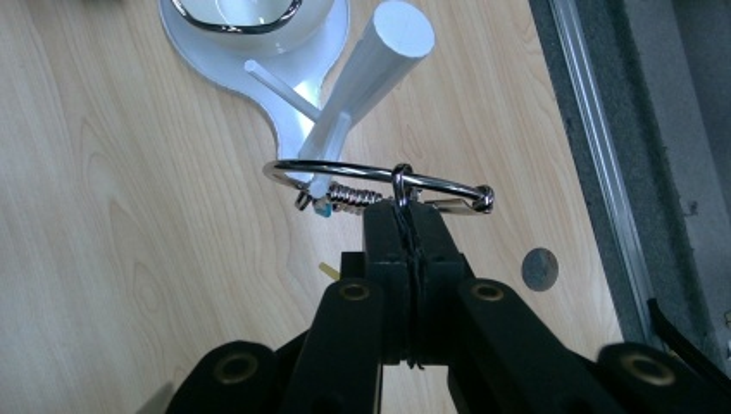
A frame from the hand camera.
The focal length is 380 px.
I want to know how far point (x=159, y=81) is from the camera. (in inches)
12.8in.
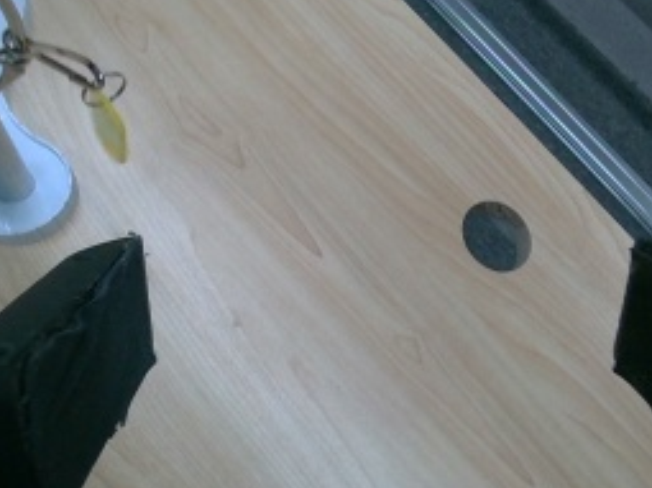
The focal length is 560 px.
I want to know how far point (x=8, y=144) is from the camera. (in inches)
9.8in.
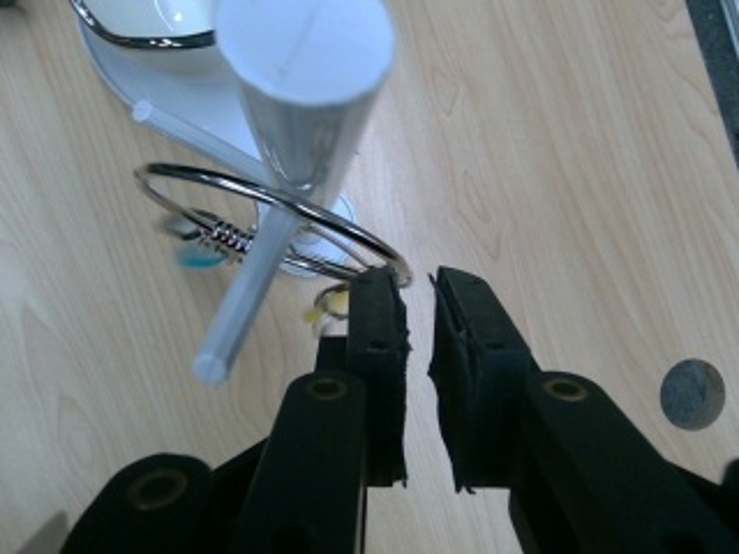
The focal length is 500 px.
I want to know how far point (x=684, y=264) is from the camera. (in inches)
13.4in.
